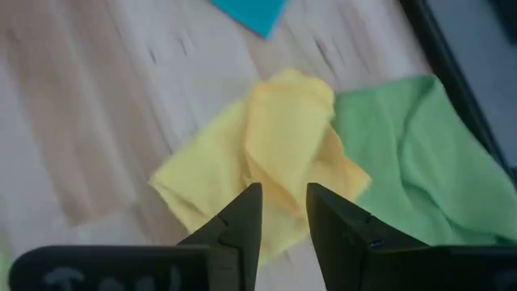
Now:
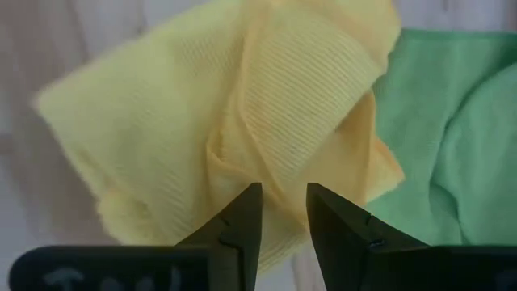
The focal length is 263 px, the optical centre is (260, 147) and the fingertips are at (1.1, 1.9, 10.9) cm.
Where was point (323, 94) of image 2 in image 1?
[299, 131]
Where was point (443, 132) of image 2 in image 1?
[396, 150]
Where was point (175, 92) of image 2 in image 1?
[223, 159]
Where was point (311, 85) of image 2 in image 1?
[290, 127]
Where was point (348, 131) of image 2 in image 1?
[326, 160]
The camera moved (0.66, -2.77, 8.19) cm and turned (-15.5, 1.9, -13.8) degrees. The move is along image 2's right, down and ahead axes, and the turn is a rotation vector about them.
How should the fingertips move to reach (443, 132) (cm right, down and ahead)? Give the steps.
Match in image 1: (396, 150)
Lens distortion: small
Corrected for the turn = (396, 150) rotated by (15.5, -1.9, 13.8) degrees = (391, 111)
Shift in x = 391 − 443 = -52 px
Pixels from centre = 391 − 260 = 131 px
Depth = (focal length × move right − pixels from centre × move ahead) ÷ shift = (263 × 0.66 − 131 × 8.19) ÷ (-52) = (173.58 − 1072.89) ÷ (-52) = -899.31 ÷ (-52) = 17.3 cm
Right of the camera ≈ 12.2 cm
Down from the camera ≈ -0.9 cm
From the fingertips = (right, down, depth) − fingertips = (12.2, -0.9, 17.3) − (1.1, 1.9, 10.9) = (11.1, -2.8, 6.4) cm
Between the fingers? no
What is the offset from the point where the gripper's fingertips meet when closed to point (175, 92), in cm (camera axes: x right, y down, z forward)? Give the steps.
Match in image 1: (223, 159)
Lens distortion: small
Corrected for the turn = (223, 159) rotated by (15.5, -1.9, 13.8) degrees = (220, 77)
Shift in x = 220 − 175 = 45 px
Pixels from centre = 220 − 260 = -40 px
Depth = (focal length × move right − pixels from centre × move ahead) ÷ shift = (263 × 0.66 − (-40) × 8.19) ÷ 45 = (173.58 − (-327.6)) ÷ 45 = 501.18 ÷ 45 = 11.1 cm
Right of the camera = (x − centre x) × depth ÷ focal length = (175 − 260) × 11.1 ÷ 263 = -3.6 cm
Down from the camera = (y − centre y) × depth ÷ focal length = (92 − 147) × 11.1 ÷ 263 = -2.3 cm
From the fingertips = (right, down, depth) − fingertips = (-3.6, -2.3, 11.1) − (1.1, 1.9, 10.9) = (-4.7, -4.2, 0.2) cm
Between the fingers? no
